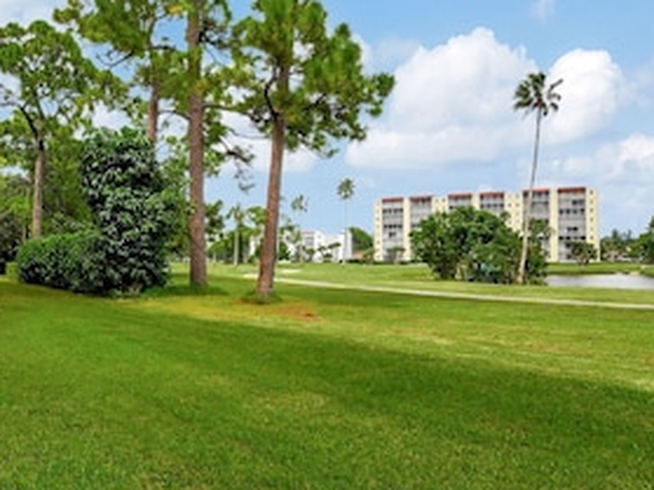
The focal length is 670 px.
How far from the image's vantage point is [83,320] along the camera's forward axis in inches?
464

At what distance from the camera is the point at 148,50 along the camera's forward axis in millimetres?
19240

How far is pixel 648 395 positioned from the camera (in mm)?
6655

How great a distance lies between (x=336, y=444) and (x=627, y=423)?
7.95 ft

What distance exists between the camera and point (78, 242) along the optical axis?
1824cm

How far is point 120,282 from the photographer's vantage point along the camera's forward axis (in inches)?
681

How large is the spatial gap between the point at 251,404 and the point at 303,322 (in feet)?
24.8

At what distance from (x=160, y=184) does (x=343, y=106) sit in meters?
5.22

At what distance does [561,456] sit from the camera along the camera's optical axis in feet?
15.4

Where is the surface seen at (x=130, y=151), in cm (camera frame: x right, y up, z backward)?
(-516, 243, -1674)

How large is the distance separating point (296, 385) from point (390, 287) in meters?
23.2

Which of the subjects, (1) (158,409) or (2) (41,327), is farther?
(2) (41,327)

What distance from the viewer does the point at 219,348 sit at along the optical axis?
362 inches

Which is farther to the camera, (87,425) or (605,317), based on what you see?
(605,317)

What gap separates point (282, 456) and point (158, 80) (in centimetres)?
1745

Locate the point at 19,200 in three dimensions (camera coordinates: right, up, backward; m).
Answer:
(-14.05, 2.03, -28.84)

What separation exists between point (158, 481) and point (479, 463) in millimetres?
2065

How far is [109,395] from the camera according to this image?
19.7 feet

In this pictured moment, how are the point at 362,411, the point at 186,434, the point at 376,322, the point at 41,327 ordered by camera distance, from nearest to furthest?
the point at 186,434, the point at 362,411, the point at 41,327, the point at 376,322

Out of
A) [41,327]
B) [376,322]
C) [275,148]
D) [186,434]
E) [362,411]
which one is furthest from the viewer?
[275,148]

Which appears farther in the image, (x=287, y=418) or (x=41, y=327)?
(x=41, y=327)

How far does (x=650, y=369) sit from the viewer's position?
28.0ft

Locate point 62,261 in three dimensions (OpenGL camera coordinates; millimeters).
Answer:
(-8045, -496, -19282)
